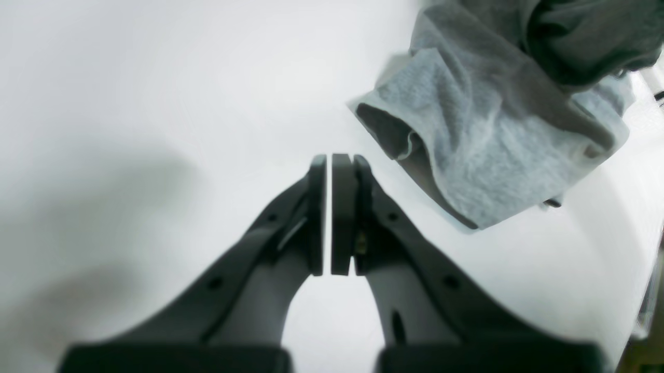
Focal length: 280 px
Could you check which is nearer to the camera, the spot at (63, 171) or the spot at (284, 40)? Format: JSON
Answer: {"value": "spot at (63, 171)"}
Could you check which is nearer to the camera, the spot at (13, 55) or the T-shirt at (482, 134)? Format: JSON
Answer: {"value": "spot at (13, 55)"}
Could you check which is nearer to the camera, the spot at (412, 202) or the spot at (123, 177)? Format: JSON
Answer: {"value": "spot at (123, 177)"}
